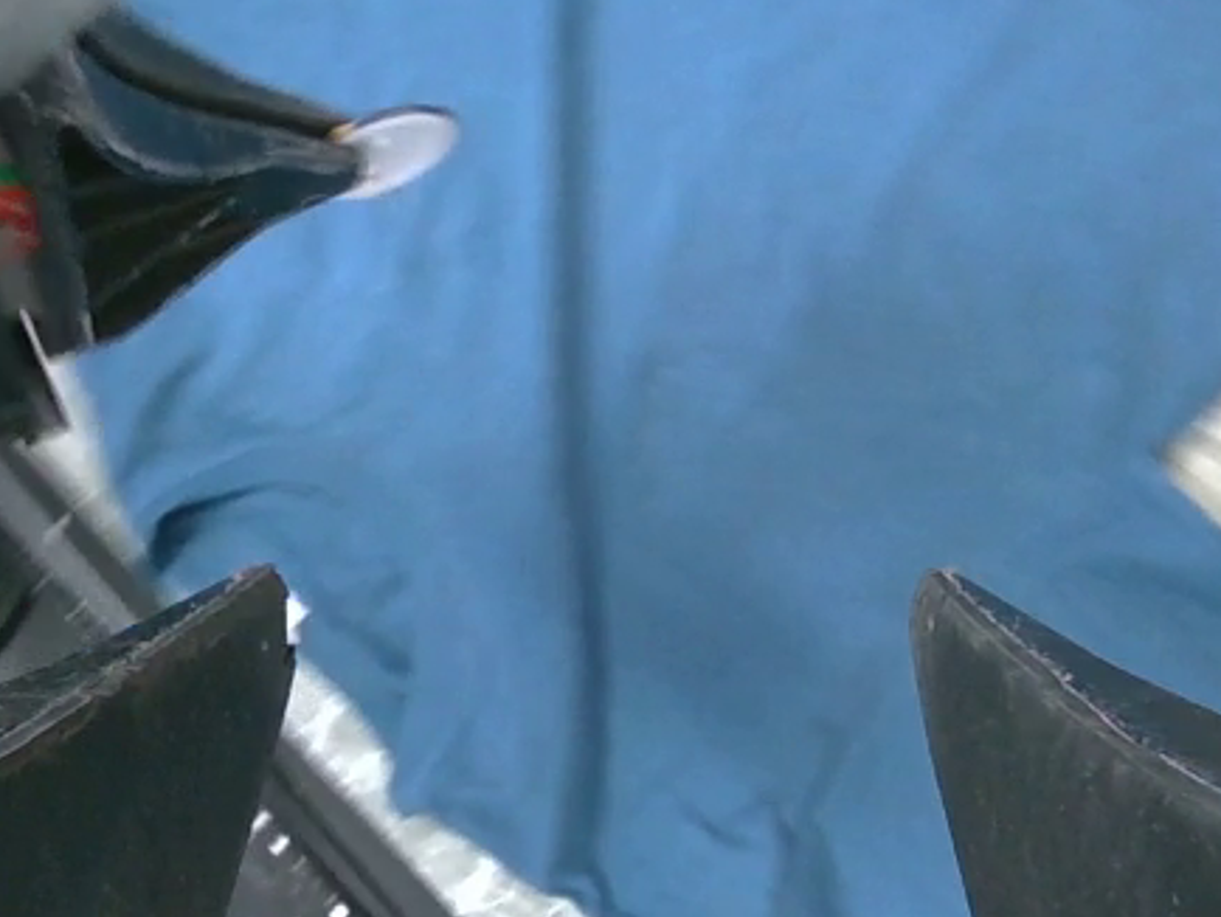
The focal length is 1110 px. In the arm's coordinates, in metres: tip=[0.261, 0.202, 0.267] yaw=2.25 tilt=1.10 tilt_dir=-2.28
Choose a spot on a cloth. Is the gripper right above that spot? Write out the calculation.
Cloth: at (918, 130)
Going straight down, the gripper lands at: (872, 644)
Gap right in the image ≈ 0.024 m
Gap up in the image ≈ 0.186 m
Image right, in the arm's axes = (cos(yaw), sin(yaw)) = (cos(2.25), sin(2.25)) = (-0.628, 0.778)
Image up, in the arm's axes = (-sin(yaw), cos(yaw)) = (-0.778, -0.628)
Move = gap right · image right + gap up · image up = 0.024 · (-0.628, 0.778) + 0.186 · (-0.778, -0.628) = (-0.160, -0.098) m
Target = tip + move = (0.261, 0.202) + (-0.160, -0.098) = (0.101, 0.104) m
Length of the move = √((-0.160)² + (-0.098)²) = 0.188 m
Lined up (within 0.02 m)? 0.188 ≥ 0.02, so no
